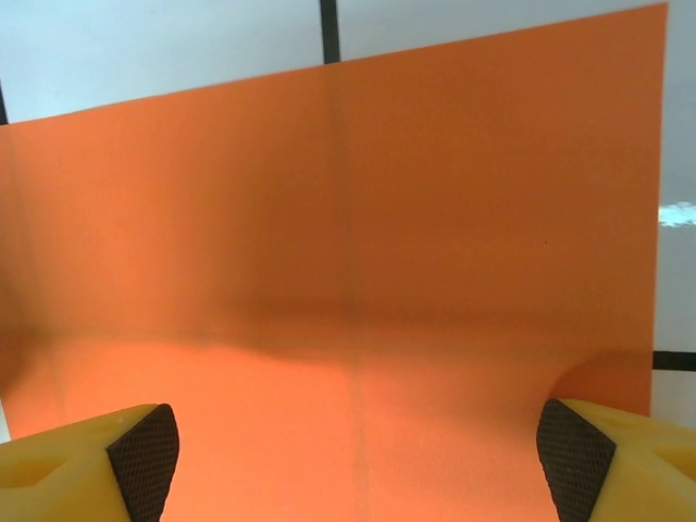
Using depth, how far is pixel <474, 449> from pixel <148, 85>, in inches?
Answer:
4.7 in
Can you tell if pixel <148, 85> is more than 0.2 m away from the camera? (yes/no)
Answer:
No
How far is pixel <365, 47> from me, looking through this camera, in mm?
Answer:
90 mm
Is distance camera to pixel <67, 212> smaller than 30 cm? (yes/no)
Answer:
Yes
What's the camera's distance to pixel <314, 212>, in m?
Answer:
0.100 m
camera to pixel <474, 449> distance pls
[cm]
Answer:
10.0 cm
